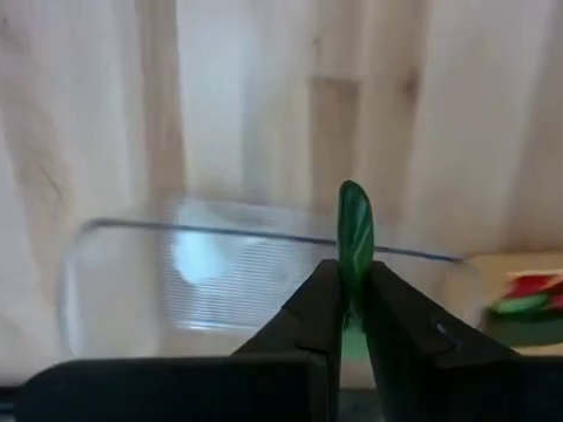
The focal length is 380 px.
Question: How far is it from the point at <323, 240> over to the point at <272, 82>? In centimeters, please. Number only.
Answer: 13.0

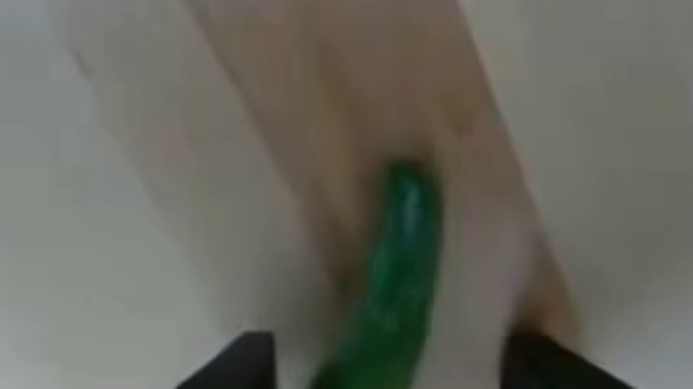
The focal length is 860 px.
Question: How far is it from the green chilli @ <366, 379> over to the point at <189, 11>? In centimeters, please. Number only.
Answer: 4.4

